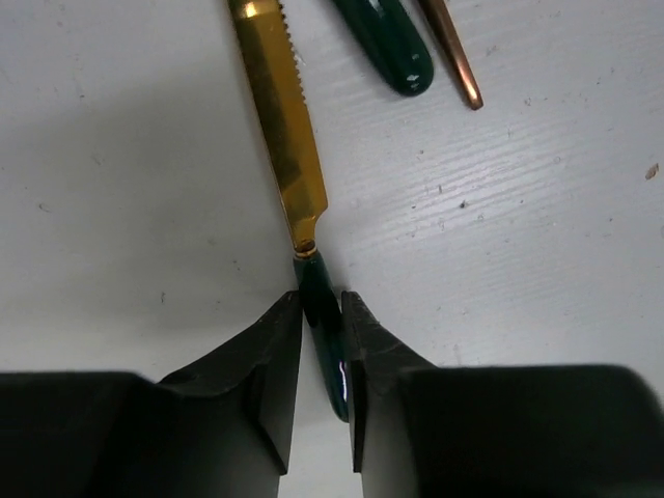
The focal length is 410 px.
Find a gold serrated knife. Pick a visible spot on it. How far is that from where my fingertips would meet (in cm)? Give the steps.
Where the fingertips would meet: pixel (319, 299), depth ~ 14.9 cm
Gold serrated knife: pixel (266, 49), depth ~ 10.7 cm
Forward = object depth - fingertip depth = 10.7 - 14.9 = -4.2 cm
Right of the fingertips ~ -1.2 cm
Down from the fingertips ~ -7.1 cm
Total distance = sqrt(forward**2 + right**2 + down**2) = sqrt((-4.2)**2 + (-1.2)**2 + (-7.1)**2) = 8.3 cm
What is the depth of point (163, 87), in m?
0.112
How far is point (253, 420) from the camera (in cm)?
6.3
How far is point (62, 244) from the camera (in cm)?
12.9
